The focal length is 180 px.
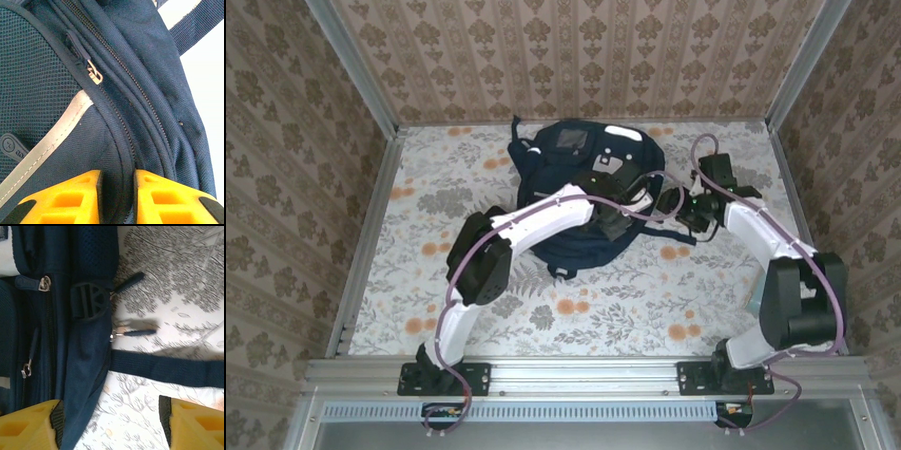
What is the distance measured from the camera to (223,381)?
0.487 ft

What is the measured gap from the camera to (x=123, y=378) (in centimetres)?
19.8

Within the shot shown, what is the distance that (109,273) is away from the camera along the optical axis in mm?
163

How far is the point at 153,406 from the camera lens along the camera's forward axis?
0.186m

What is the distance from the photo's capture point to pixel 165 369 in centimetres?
17.1

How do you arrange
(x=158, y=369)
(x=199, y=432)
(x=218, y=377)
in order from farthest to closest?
(x=158, y=369), (x=218, y=377), (x=199, y=432)

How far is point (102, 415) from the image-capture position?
0.720ft

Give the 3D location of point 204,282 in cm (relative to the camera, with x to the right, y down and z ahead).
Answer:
(7.6, -4.6, 14.9)

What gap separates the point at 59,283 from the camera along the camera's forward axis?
153 mm

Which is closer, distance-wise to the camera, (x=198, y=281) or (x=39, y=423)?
(x=39, y=423)

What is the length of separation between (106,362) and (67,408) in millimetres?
57

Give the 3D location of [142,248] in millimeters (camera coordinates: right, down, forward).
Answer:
(28, -84, 171)

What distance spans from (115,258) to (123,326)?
66mm

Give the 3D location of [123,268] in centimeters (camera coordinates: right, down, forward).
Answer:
(1.1, -6.9, 18.2)

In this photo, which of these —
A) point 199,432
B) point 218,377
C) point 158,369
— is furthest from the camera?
point 158,369

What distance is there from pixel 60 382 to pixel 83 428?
0.092 metres

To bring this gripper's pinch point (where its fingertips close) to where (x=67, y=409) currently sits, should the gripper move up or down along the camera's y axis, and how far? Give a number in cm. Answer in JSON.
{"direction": "down", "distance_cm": 3.1}

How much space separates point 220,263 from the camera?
0.142 metres

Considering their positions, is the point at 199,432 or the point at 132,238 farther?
the point at 132,238

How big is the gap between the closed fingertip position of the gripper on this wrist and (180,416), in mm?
35

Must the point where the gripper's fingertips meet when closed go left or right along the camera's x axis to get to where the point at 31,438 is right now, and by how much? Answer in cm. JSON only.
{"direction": "left", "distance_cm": 2.6}

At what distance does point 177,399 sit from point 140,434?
134 millimetres

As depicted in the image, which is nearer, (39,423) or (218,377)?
(39,423)

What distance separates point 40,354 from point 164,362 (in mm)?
113

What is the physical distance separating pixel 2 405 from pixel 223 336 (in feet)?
0.679

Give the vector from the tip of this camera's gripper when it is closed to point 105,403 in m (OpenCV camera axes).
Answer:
(-0.008, 0.041, 0.122)

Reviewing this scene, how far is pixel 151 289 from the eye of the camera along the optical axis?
171 mm
